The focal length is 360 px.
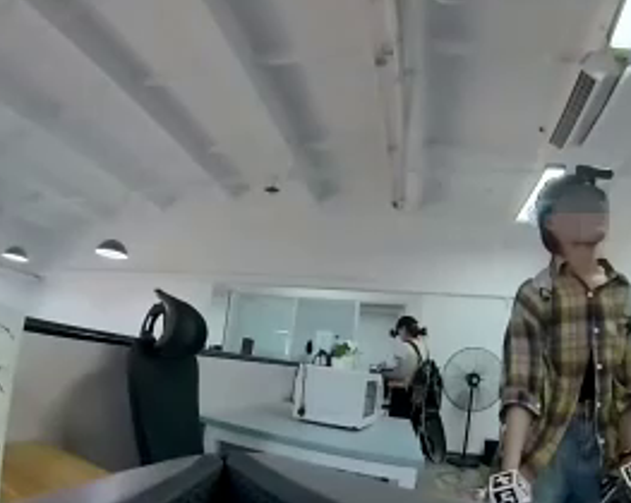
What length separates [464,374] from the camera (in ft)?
14.31

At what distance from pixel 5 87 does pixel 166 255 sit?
11.657ft

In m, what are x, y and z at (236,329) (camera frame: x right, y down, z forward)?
(-1.281, 1.296, 5.804)

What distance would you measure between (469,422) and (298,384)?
363.9 centimetres

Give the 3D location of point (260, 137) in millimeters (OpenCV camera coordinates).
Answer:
(-655, -1448, 4474)

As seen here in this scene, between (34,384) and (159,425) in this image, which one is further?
(159,425)

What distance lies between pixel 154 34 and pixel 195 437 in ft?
11.17

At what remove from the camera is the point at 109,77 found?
10.108 feet

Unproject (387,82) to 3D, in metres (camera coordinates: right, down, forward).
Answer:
(0.660, -1.452, 3.090)

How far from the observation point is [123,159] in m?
4.63

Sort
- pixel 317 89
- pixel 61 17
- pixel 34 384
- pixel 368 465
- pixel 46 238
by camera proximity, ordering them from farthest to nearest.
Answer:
pixel 46 238
pixel 317 89
pixel 61 17
pixel 368 465
pixel 34 384

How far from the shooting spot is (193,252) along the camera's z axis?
18.748ft

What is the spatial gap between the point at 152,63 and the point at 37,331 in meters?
3.55

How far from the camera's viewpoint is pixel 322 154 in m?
4.74

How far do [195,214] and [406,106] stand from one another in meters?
3.87

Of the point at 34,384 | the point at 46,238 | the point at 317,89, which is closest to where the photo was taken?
the point at 34,384

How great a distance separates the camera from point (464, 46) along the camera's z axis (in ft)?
8.98

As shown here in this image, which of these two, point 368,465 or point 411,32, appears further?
point 411,32

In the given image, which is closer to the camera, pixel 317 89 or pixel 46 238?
pixel 317 89

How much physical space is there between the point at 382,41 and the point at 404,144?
140.5cm

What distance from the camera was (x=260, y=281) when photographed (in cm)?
544.7

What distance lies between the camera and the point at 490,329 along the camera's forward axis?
15.447 feet

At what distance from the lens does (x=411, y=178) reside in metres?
4.68
